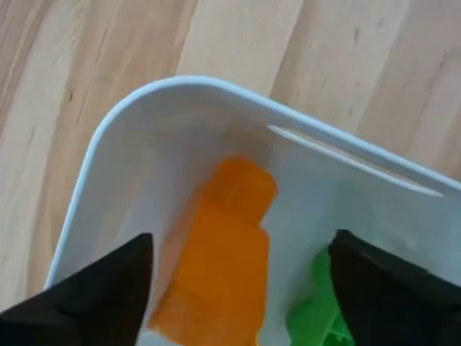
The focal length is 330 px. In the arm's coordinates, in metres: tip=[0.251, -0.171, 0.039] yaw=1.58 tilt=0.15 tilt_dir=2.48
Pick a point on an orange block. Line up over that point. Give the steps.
Orange block: at (222, 255)
Spot straight below the gripper: (239, 243)
Gap right in the picture ≈ -0.006 m
Gap up in the picture ≈ -0.002 m
Picture right, in the arm's axes = (cos(yaw), sin(yaw)) = (cos(1.58), sin(1.58)) = (-0.009, 1.000)
Picture up, in the arm's axes = (-sin(yaw), cos(yaw)) = (-1.000, -0.009)
Move = gap right × picture right + gap up × picture up = -0.006 × (-0.009, 1.000) + (-0.002) × (-1.000, -0.009) = (0.002, -0.006) m
Target = tip + move = (0.251, -0.171) + (0.002, -0.006) = (0.253, -0.177) m
Length of the move = √(0.002² + (-0.006)²) = 0.006 m
Lined up before moving (within 0.02 m)? 0.006 < 0.02, so yes
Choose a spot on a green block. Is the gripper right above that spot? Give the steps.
Green block: at (323, 317)
Spot straight below the gripper: (239, 243)
Gap right in the picture ≈ 0.039 m
Gap up in the picture ≈ -0.040 m
Picture right, in the arm's axes = (cos(yaw), sin(yaw)) = (cos(1.58), sin(1.58)) = (-0.009, 1.000)
Picture up, in the arm's axes = (-sin(yaw), cos(yaw)) = (-1.000, -0.009)
Move = gap right × picture right + gap up × picture up = 0.039 × (-0.009, 1.000) + (-0.040) × (-1.000, -0.009) = (0.040, 0.039) m
Target = tip + move = (0.251, -0.171) + (0.040, 0.039) = (0.291, -0.132) m
Length of the move = √(0.040² + 0.039²) = 0.056 m
Lined up (within 0.02 m)? 0.056 ≥ 0.02, so no
